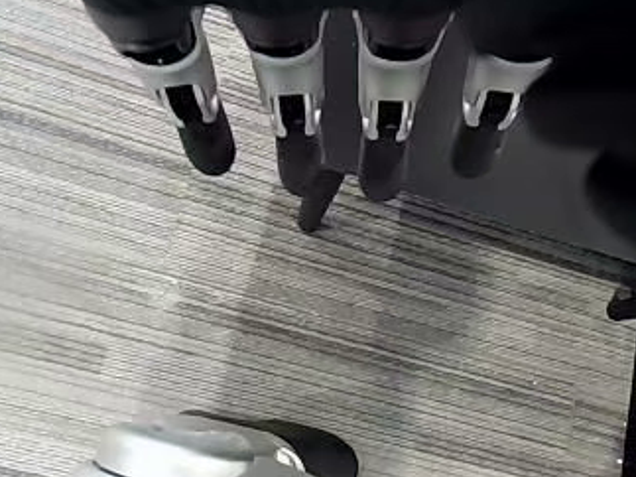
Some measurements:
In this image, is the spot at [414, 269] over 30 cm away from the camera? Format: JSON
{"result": true}

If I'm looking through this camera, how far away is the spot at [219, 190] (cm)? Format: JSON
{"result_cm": 64.6}

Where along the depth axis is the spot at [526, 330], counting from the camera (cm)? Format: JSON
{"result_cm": 66.7}

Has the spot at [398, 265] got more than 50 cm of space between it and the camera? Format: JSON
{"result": true}

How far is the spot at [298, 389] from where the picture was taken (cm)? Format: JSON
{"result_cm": 62.3}

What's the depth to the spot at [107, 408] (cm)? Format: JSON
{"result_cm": 59.5}

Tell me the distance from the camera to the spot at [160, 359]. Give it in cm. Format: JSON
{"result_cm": 61.0}

